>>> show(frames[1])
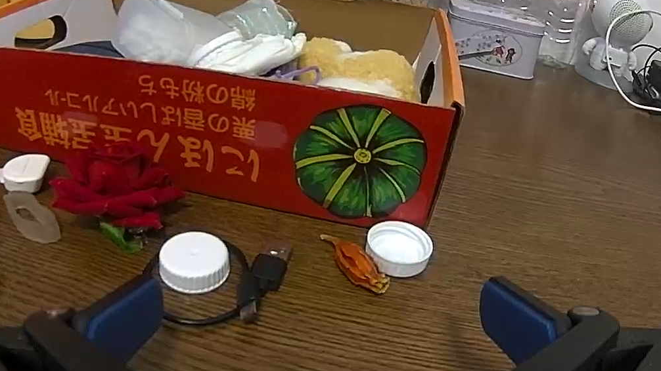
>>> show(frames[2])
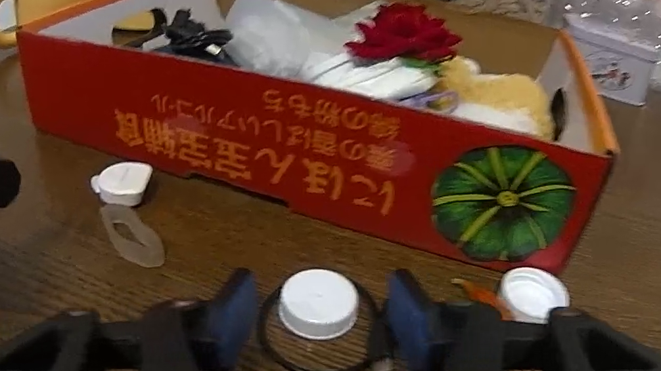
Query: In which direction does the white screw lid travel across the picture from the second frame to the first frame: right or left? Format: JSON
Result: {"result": "left"}
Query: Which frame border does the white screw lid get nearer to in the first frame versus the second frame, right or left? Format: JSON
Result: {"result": "left"}
